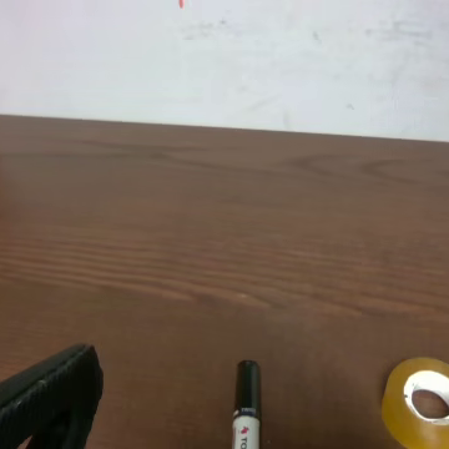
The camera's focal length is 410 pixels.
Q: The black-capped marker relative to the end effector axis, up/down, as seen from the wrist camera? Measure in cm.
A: Down 12.5 cm
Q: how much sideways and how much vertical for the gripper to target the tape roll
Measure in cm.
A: Right 8.6 cm, then down 12.1 cm
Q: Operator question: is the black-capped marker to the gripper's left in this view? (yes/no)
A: Yes
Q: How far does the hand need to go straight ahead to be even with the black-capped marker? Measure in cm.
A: 10.7 cm
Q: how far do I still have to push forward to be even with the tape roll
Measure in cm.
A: 11.4 cm
